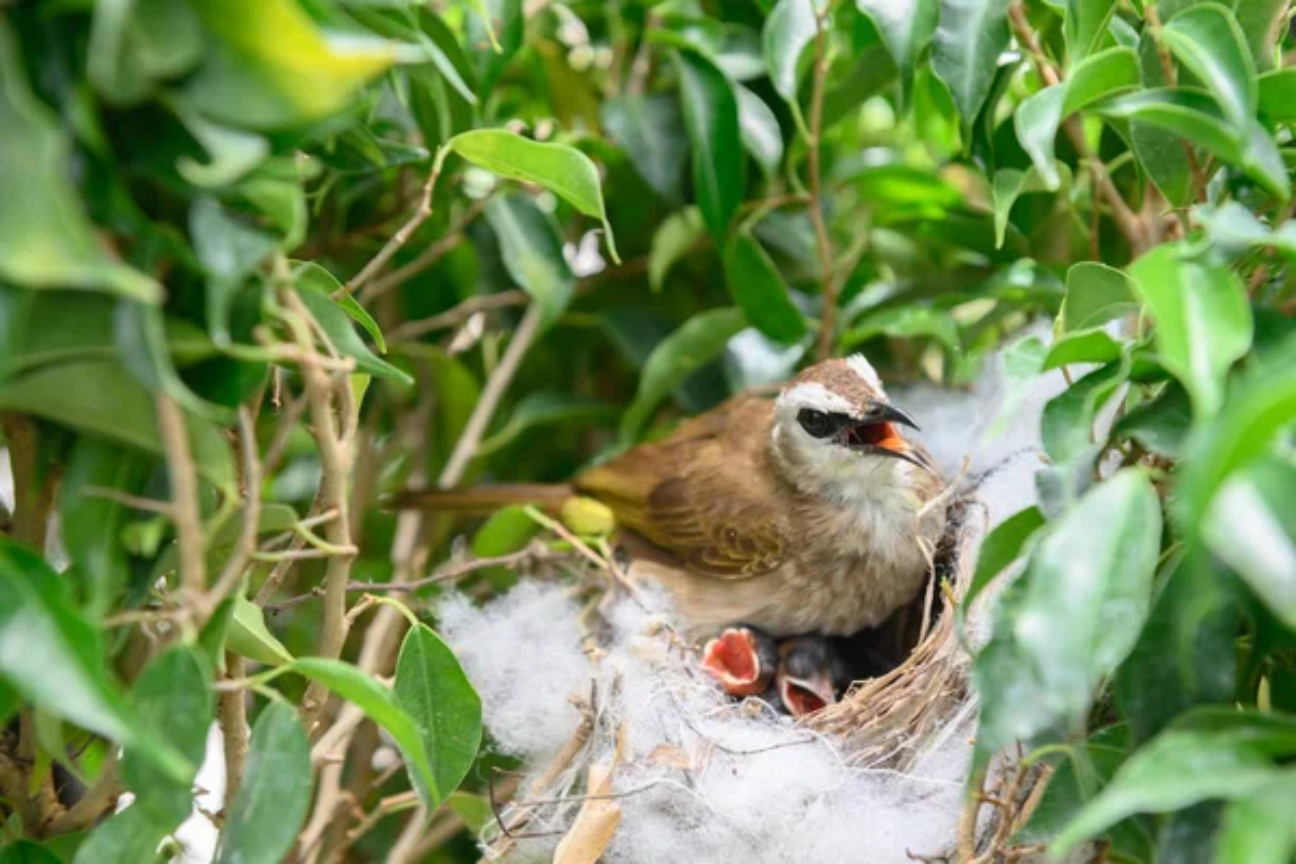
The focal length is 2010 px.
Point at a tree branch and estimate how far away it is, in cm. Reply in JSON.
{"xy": [184, 502], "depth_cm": 45.2}
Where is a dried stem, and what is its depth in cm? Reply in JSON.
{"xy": [329, 495], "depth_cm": 50.9}
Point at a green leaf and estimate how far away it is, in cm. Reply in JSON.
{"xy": [1070, 614], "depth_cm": 43.3}
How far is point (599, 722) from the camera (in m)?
0.643
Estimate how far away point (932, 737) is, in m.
0.621
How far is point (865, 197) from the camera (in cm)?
73.4
